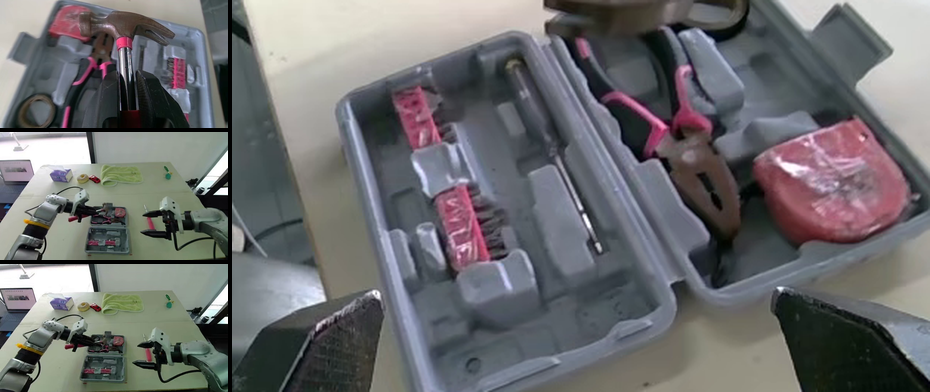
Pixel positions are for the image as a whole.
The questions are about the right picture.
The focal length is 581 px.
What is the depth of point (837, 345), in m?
0.082
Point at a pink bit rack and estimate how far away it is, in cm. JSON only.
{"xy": [446, 197], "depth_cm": 29.0}
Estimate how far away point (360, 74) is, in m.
0.369
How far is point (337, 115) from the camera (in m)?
0.324
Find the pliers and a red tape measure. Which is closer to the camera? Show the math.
Pliers: at (676, 132), depth: about 29.5 cm
Red tape measure: at (829, 182), depth: about 25.6 cm
Compare the depths: 25.6 < 29.5
Closer to the camera: red tape measure
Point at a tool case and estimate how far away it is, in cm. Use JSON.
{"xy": [499, 382], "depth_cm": 23.6}
